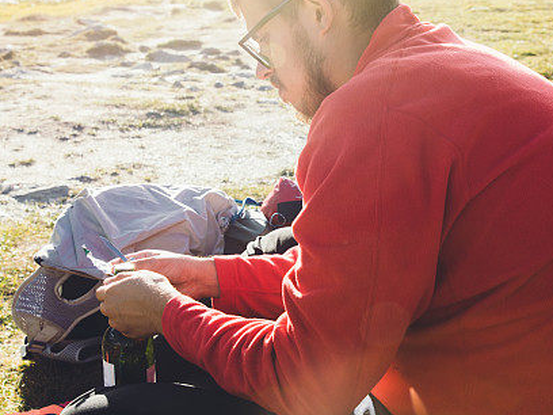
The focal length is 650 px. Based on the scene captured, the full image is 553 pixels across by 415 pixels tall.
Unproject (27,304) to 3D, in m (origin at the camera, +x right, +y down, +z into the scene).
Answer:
(-1.42, 0.55, 3.87)

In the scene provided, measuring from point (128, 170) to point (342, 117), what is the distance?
6433mm

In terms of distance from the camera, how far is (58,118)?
10.1 meters

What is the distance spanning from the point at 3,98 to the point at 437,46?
10.9 m

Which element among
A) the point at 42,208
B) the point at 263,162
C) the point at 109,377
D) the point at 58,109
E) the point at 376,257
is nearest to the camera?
the point at 376,257

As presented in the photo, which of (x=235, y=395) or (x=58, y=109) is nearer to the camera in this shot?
(x=235, y=395)

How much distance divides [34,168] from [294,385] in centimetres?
674

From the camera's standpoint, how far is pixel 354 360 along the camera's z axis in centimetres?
187

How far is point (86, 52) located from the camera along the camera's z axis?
15776 mm

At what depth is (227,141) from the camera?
9.12 m

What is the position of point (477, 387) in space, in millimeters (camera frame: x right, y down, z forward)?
(615, 546, 1971)

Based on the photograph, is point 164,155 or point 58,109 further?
point 58,109

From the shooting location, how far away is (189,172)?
7908 mm

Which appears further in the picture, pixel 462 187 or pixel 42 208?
pixel 42 208

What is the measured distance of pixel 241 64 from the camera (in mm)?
14512

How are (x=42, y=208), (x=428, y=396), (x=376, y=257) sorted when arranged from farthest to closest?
(x=42, y=208) → (x=428, y=396) → (x=376, y=257)

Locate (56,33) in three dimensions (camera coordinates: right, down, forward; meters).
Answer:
(-6.22, -4.96, 18.65)

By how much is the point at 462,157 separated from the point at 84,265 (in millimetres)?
2627

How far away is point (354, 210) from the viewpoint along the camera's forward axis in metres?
1.74

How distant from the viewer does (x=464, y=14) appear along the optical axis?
19795 millimetres

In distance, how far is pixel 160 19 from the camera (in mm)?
21844

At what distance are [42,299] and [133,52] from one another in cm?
1320

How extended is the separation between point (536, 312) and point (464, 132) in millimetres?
574
